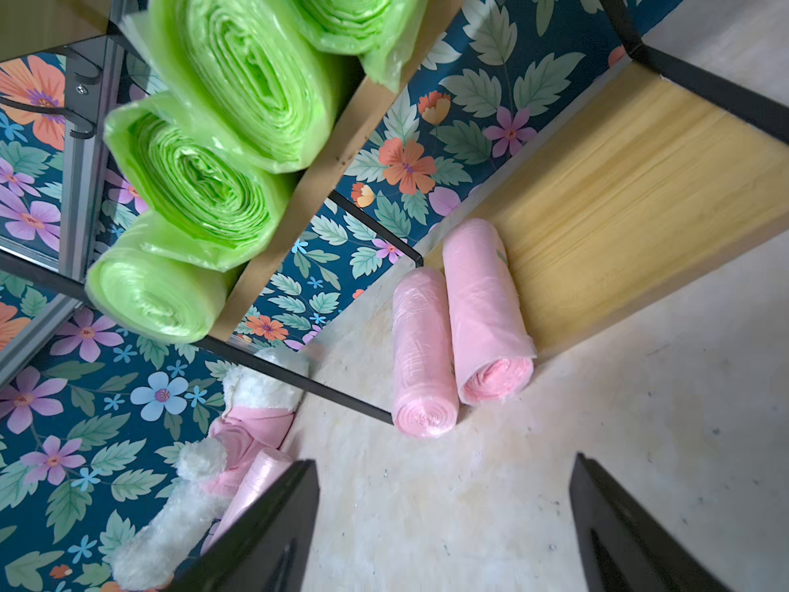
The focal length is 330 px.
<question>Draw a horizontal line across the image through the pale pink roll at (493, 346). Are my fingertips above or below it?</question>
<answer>below</answer>
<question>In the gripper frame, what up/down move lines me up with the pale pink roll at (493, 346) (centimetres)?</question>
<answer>2.3 centimetres down</answer>
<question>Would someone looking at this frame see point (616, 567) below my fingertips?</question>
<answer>yes</answer>
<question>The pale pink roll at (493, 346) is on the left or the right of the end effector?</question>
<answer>right</answer>
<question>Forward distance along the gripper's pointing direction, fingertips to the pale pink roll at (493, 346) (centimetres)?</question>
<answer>9.1 centimetres</answer>
